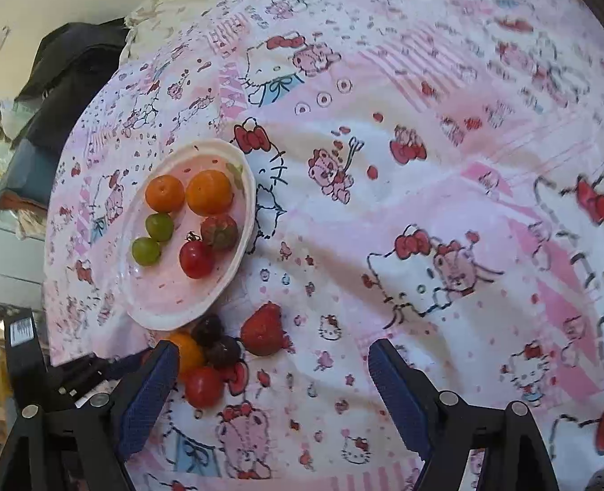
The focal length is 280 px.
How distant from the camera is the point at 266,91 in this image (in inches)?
10.13

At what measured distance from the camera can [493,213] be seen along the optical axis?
129mm

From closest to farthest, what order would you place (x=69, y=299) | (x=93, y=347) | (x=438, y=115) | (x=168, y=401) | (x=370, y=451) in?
(x=370, y=451)
(x=438, y=115)
(x=168, y=401)
(x=93, y=347)
(x=69, y=299)

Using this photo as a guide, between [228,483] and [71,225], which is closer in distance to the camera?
[228,483]

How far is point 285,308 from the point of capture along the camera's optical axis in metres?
0.192

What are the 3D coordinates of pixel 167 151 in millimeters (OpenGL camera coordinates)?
(-165, 122, -303)

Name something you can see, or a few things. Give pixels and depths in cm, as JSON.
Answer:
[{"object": "strawberry", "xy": [263, 330], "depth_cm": 17.5}, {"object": "plate", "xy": [241, 241], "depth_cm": 20.8}]

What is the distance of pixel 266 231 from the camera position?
0.209 meters

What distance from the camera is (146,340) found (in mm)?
241

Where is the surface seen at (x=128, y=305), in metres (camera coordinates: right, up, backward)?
(-0.178, -0.060, -0.239)

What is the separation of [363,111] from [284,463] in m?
0.261

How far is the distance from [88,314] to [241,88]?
0.366 metres

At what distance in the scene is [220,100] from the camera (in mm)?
273

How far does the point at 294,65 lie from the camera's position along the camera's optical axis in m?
0.248

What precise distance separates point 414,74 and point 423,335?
7.62 inches

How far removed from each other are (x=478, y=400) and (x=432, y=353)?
0.041 meters

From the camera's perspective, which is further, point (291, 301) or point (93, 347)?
point (93, 347)

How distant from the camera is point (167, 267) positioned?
264 millimetres
